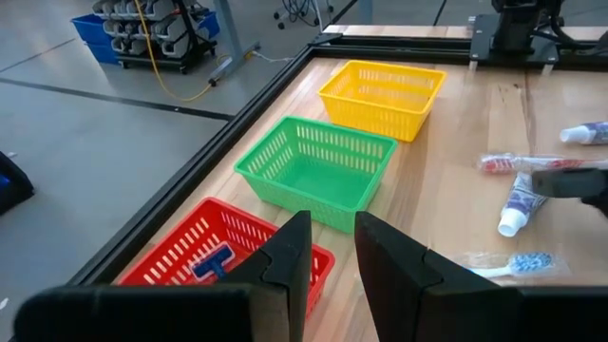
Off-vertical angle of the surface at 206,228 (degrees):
18
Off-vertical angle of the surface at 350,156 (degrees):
14
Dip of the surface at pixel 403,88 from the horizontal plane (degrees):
65
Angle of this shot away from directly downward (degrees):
47
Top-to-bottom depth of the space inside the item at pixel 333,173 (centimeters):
5.5
